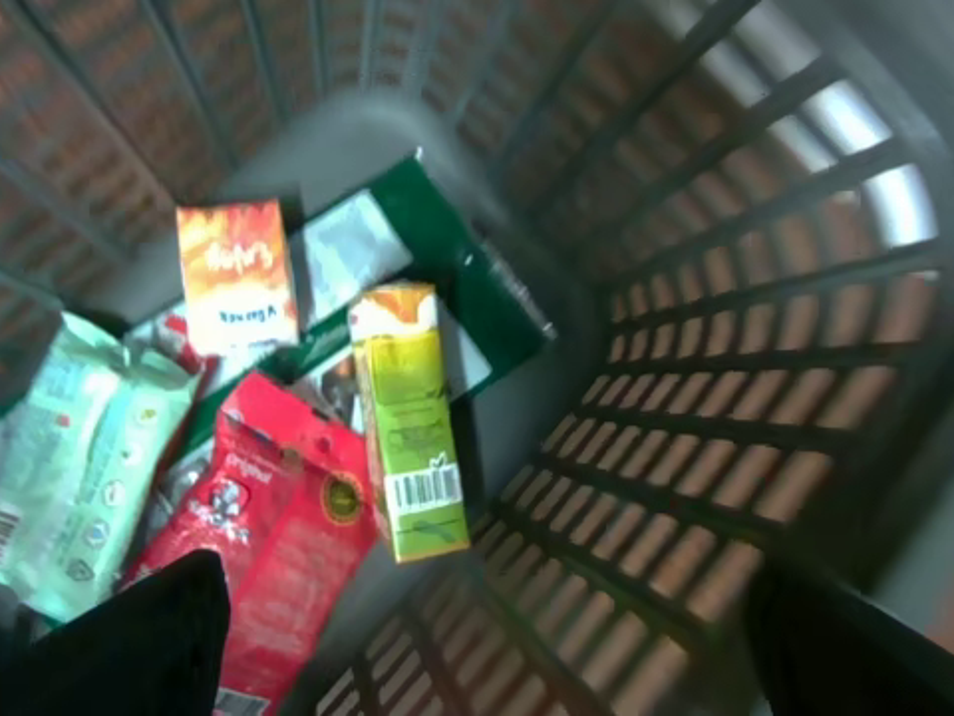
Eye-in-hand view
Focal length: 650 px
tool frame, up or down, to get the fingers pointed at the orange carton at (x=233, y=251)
down

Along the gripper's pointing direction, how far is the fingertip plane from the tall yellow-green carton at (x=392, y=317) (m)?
about 0.219m

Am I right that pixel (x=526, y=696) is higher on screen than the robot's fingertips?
no

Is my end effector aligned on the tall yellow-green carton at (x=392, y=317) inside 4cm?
no

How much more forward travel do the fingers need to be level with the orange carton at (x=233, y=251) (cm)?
about 24.2cm

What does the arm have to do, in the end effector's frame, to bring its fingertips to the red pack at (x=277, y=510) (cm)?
left 10.2cm / down 13.5cm / forward 18.3cm

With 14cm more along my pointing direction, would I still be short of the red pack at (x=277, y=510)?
yes

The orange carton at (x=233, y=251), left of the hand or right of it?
left

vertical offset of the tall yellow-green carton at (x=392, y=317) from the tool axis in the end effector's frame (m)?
down 0.047m

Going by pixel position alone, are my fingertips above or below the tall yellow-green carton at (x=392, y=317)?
below

